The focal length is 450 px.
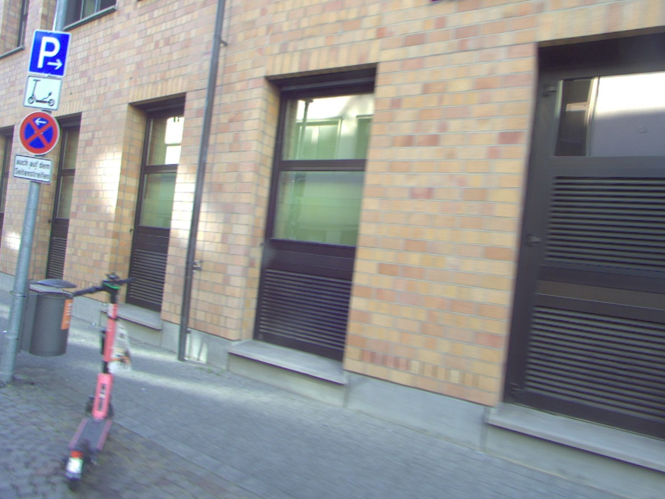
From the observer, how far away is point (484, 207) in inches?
164

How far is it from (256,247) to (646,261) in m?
4.00

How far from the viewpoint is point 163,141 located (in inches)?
302

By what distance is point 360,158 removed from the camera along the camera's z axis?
516cm

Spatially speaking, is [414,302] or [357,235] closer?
[414,302]

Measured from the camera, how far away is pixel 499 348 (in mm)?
4002

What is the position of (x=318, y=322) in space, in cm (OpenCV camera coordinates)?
(-17, 83, 527)

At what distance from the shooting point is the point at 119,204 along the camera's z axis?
7131 millimetres

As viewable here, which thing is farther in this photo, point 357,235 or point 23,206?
point 23,206

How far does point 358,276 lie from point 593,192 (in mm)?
2254

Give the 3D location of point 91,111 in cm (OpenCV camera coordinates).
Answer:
(-426, -235, 779)

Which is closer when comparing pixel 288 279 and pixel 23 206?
pixel 288 279

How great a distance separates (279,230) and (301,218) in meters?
0.44

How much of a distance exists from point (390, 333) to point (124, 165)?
5229 mm

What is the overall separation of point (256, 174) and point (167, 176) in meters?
2.55

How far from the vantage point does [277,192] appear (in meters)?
5.73

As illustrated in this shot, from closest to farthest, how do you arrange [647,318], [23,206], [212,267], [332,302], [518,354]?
[647,318] < [518,354] < [332,302] < [212,267] < [23,206]

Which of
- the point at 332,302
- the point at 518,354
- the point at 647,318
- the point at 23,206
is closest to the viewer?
the point at 647,318

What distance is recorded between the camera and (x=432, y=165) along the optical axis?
4409mm

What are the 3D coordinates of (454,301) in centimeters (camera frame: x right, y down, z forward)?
(113, 46, 423)

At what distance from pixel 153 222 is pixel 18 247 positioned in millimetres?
3783

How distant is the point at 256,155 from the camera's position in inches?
216

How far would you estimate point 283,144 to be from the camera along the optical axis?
5757mm
